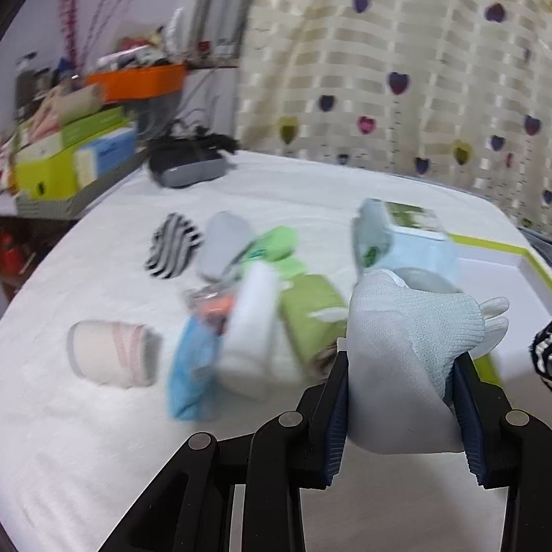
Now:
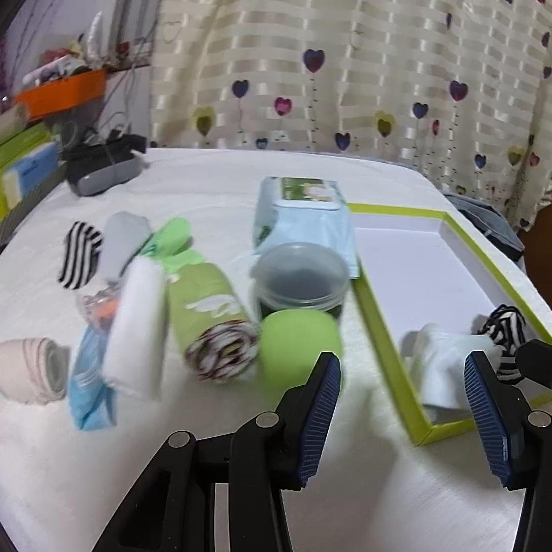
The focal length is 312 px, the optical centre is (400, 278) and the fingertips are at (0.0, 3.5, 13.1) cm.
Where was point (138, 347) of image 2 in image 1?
[256, 348]
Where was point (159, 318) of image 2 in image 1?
[272, 322]
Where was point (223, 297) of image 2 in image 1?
[346, 310]
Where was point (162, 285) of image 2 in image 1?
[276, 290]
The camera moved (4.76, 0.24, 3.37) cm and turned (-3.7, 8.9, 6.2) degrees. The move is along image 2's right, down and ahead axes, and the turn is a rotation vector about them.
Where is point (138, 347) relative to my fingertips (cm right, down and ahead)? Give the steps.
Match in image 1: (256, 348)
Lens distortion: too large to triangulate
Depth by eye: about 13.9 cm
Right of the camera: about -16.3 cm
Down from the camera: about 4.3 cm
Offset = (right, down, depth) - fingertips = (-16.3, 4.3, 13.9) - (0.0, 3.5, 13.1) = (-16.3, 0.8, 0.8) cm
Between the fingers? no
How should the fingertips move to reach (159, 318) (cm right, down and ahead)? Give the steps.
Match in image 1: (272, 322)
Lens distortion: too large to triangulate
Depth by eye: about 17.1 cm
Right of the camera: about -17.0 cm
Down from the camera: about 2.9 cm
Offset = (right, down, depth) - fingertips = (-17.0, 2.9, 17.1) - (0.0, 3.5, 13.1) = (-17.0, -0.6, 4.0) cm
Between the fingers? no
